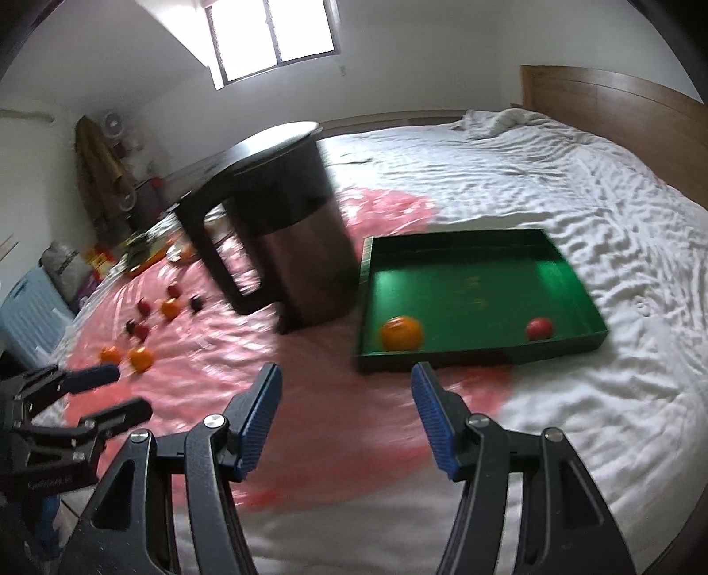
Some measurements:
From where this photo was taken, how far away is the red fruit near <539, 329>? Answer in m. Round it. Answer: 0.24 metres
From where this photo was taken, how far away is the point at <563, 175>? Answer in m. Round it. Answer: 0.56 metres
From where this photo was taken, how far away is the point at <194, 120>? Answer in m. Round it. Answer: 1.58 metres
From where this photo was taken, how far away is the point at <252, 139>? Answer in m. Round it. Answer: 0.26 metres
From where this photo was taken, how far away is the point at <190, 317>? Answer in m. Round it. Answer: 0.39 metres
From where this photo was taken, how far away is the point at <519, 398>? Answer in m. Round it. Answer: 0.20 metres
